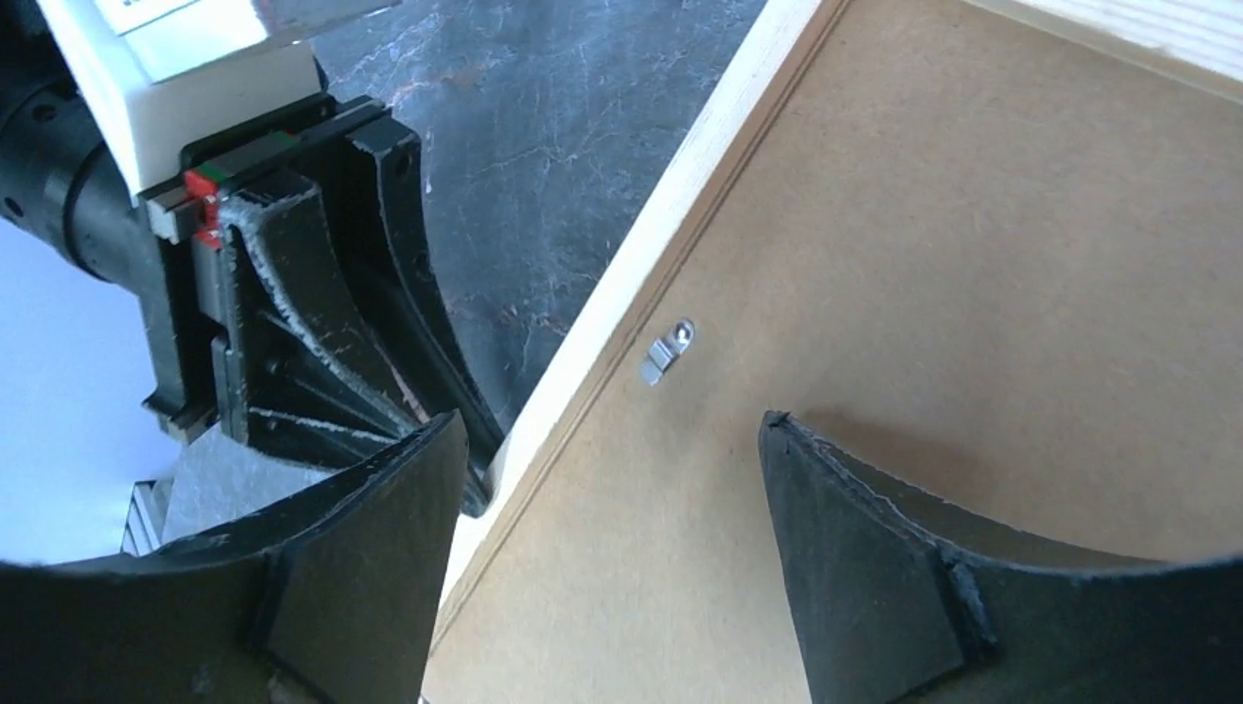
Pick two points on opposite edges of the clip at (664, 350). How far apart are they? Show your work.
Actual size ~ 2.3 cm
Edges: (642, 377), (689, 321)
Size in the image = sqrt((689 - 642)**2 + (377 - 321)**2) = 73 px
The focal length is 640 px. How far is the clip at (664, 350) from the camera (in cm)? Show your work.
Distance from the camera = focal length * actual size / size in the image = 640 * 2.3 / 73 = 20.2 cm
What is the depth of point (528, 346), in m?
0.236
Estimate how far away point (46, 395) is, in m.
0.501
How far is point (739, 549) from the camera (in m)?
0.176
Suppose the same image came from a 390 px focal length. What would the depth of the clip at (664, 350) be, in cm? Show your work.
Distance from the camera = focal length * actual size / size in the image = 390 * 2.3 / 73 = 12.3 cm
